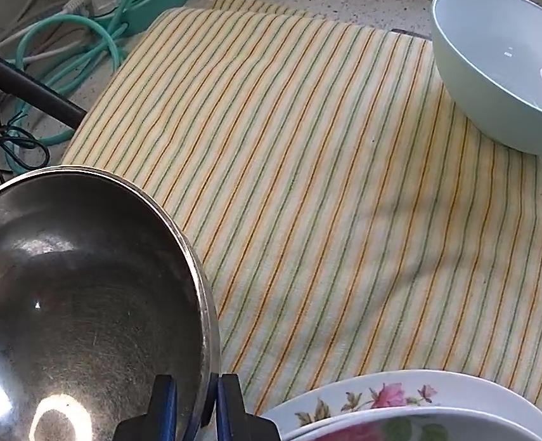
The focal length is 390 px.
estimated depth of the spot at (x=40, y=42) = 362 mm
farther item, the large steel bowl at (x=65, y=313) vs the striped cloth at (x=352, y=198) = the striped cloth
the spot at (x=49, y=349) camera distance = 148 mm
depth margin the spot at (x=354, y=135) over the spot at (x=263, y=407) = 50 mm
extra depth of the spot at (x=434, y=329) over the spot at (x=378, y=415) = 56 mm
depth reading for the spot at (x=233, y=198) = 207 mm
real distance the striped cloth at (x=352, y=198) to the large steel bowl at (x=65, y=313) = 147 mm
